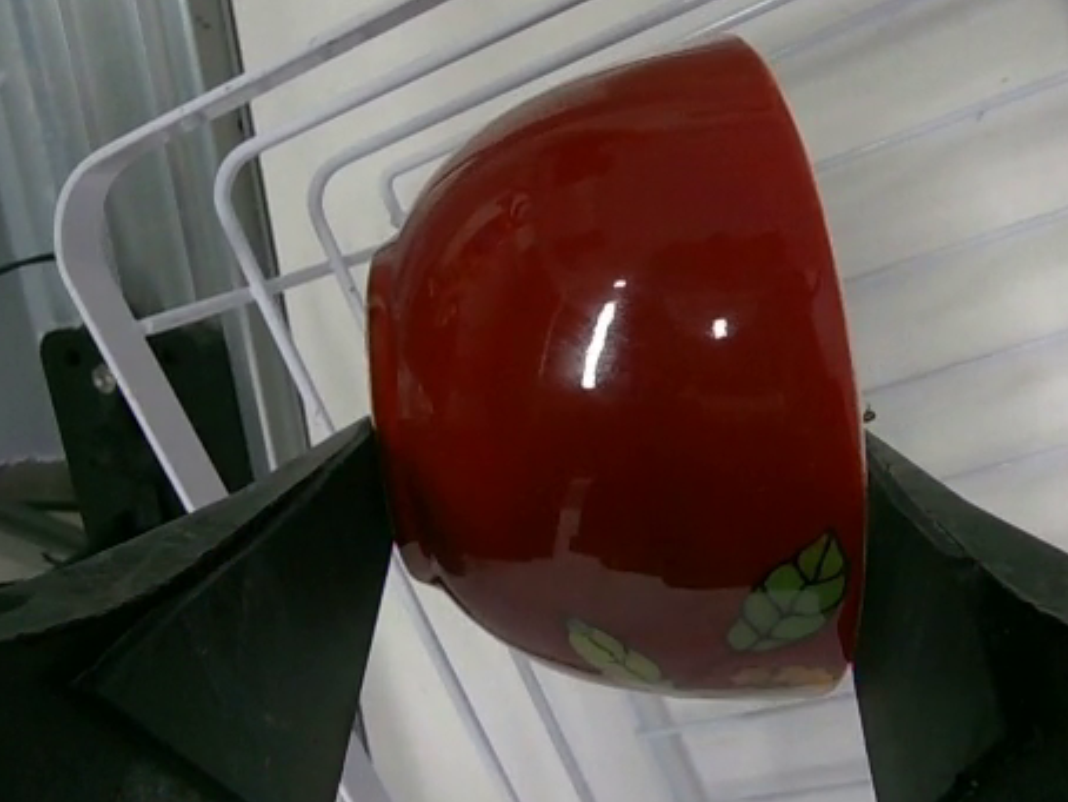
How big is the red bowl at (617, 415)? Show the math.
Actual span ~ 8.8 cm
Edge pixels: (562, 86), (663, 689)
Apparent span = sqrt((663 - 562)**2 + (689 - 86)**2) = 611 px
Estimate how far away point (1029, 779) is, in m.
0.07
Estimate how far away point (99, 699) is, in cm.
6.9
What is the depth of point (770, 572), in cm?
11.6
